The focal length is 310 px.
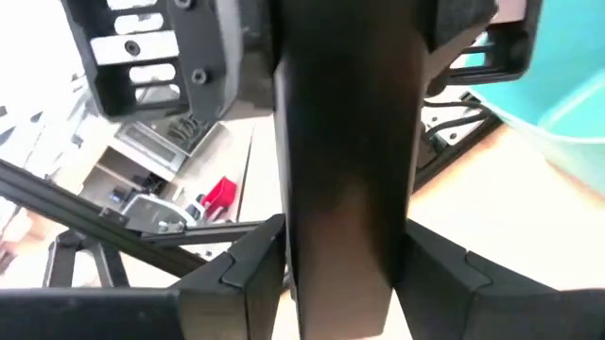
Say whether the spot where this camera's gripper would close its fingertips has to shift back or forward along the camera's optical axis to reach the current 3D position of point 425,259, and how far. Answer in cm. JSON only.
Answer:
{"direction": "back", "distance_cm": 3.4}

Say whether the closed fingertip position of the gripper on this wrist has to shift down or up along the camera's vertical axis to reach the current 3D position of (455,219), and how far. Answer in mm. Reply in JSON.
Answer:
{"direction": "down", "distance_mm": 35}

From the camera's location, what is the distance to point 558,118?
320mm

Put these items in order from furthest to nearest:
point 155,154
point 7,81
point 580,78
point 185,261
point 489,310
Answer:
point 155,154 → point 7,81 → point 185,261 → point 580,78 → point 489,310

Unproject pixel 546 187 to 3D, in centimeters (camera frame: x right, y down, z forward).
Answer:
(23.0, 1.4, 28.8)

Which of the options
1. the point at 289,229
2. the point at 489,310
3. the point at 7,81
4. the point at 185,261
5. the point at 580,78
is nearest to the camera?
the point at 489,310

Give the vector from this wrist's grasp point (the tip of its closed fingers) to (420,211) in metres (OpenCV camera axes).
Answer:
(0.136, 0.030, 0.279)

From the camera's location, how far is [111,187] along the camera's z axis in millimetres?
4498

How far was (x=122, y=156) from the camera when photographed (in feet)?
14.87

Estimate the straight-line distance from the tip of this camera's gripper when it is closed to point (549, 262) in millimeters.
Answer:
250

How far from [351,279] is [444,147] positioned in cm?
34.4

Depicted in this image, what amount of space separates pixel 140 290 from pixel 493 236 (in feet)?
1.11

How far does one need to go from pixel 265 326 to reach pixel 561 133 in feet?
1.20

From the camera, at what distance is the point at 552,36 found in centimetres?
29.5

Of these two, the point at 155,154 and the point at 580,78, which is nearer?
the point at 580,78

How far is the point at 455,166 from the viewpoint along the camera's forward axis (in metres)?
0.39

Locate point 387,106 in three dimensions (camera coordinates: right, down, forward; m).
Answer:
(0.017, -0.014, 0.064)

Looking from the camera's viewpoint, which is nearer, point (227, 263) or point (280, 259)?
point (227, 263)

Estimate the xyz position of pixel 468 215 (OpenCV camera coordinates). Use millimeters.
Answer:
(179, 47, 334)

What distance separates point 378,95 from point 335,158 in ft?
0.05

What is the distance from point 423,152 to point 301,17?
36.6cm

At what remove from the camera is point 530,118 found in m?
0.33

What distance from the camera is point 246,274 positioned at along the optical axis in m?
0.06

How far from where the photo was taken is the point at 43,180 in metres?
0.38

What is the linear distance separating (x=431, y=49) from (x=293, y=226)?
51mm

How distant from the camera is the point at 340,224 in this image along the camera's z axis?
0.08m

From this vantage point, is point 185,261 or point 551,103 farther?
point 185,261
